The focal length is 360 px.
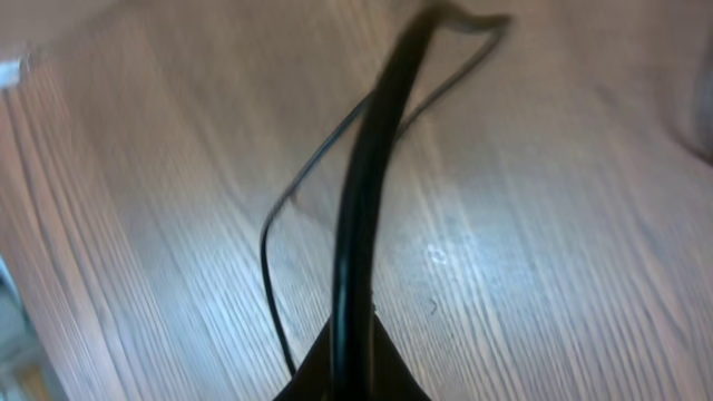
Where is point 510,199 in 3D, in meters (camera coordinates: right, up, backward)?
(0.114, 0.001, -0.268)

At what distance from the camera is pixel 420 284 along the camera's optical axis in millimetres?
288

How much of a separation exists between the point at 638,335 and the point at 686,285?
4.9cm

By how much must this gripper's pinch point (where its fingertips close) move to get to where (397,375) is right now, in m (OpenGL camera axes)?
(0.008, 0.004, 0.034)

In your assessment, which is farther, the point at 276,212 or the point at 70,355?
the point at 70,355

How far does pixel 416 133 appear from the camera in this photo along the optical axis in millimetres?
272

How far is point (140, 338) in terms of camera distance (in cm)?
33.9

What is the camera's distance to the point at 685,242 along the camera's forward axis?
0.25 metres

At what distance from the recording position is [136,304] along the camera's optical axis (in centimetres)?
33.4

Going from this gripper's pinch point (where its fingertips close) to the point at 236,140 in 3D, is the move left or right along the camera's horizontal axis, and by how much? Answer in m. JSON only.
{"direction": "left", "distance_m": 0.098}

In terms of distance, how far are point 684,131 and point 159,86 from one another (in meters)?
0.39

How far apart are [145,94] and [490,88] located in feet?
0.91

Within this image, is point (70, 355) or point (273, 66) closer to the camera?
point (273, 66)

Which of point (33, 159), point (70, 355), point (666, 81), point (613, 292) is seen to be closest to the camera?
point (666, 81)

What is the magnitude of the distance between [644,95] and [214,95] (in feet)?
1.04

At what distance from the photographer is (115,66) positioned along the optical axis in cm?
30.2

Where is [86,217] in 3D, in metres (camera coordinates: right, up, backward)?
(-0.249, -0.015, -0.329)

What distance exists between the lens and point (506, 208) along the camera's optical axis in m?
0.27

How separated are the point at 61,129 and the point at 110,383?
24.7cm

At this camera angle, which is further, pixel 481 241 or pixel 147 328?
pixel 147 328

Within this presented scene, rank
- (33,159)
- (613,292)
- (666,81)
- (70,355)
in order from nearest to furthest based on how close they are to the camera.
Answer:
(666,81) < (613,292) < (33,159) < (70,355)

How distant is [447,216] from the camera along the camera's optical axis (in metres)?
0.28

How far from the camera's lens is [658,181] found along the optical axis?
25.0cm

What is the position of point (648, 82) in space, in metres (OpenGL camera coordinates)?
(0.198, 0.080, -0.243)

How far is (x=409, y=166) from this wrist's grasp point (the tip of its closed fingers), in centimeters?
19.5

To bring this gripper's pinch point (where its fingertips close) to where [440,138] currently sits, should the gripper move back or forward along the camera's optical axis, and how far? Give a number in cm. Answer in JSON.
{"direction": "forward", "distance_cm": 17.4}

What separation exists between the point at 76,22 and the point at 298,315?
31.0 centimetres
